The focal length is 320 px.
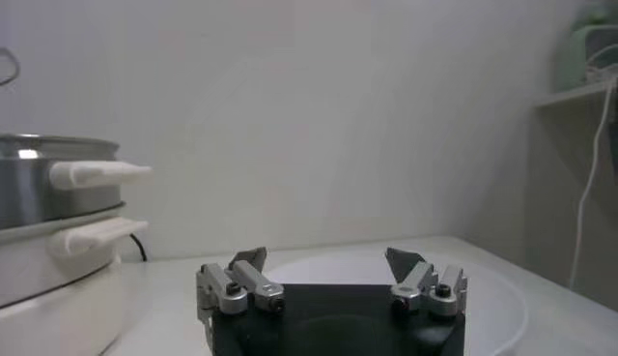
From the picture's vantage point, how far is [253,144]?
67.6cm

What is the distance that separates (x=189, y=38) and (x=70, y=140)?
457 mm

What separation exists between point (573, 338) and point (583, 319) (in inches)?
1.89

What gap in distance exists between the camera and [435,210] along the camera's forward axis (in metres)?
0.73

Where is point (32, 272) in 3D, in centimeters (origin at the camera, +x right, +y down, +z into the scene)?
(-22.5, 7.4, 25.2)

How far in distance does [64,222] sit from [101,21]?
0.56 m

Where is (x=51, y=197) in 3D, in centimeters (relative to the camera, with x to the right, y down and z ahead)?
(-21.7, 1.5, 26.1)

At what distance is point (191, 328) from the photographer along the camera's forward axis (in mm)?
372

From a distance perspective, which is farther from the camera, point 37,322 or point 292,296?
point 37,322

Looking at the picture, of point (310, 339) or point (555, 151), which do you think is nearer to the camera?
point (310, 339)

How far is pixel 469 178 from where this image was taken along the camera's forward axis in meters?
0.73

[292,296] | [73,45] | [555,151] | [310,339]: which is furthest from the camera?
[555,151]

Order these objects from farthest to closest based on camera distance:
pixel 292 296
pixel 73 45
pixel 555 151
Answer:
pixel 555 151, pixel 73 45, pixel 292 296

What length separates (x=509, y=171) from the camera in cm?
73.9

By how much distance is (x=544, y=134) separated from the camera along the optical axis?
740 mm

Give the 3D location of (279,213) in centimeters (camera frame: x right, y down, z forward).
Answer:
(-7.2, 7.4, 69.3)

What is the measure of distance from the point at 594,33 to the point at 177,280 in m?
0.97

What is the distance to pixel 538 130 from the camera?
2.420 feet

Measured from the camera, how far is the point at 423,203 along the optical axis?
72.4cm

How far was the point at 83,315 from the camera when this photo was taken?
0.29 meters

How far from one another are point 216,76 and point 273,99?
0.13 metres

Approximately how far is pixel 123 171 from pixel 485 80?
74.2cm

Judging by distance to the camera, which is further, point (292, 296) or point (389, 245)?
point (389, 245)
